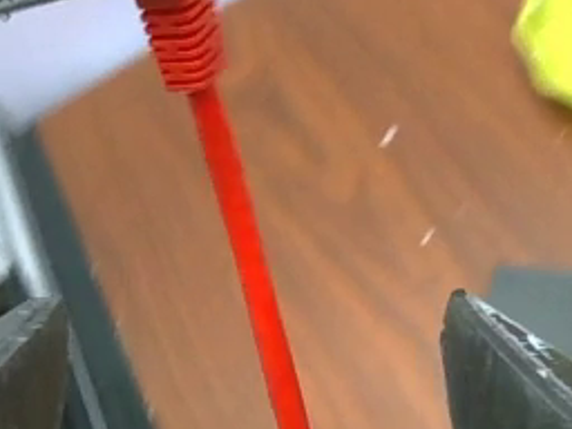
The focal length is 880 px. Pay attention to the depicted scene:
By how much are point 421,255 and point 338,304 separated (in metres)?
0.06

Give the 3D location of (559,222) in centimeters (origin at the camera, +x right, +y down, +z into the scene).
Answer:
(15.5, 0.4, 50.3)

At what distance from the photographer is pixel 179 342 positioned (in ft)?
1.77

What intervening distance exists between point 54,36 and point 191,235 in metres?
0.25

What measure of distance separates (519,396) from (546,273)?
36.9 centimetres

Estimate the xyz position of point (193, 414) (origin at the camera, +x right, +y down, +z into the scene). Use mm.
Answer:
(-54, 115, 507)

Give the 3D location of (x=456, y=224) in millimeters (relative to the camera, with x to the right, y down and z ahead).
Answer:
(101, 6, 524)

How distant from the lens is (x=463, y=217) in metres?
0.53

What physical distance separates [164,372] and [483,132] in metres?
0.25

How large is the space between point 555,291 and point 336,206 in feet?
0.52

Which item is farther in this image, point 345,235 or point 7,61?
point 7,61

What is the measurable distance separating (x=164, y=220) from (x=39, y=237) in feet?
0.34

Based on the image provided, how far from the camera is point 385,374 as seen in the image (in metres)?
0.48

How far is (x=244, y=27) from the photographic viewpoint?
70.1 centimetres

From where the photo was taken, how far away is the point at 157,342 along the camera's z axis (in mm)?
546

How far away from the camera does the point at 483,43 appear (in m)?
0.60

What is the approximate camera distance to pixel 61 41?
73.0cm

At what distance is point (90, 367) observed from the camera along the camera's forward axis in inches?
21.75

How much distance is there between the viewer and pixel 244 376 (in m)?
0.51
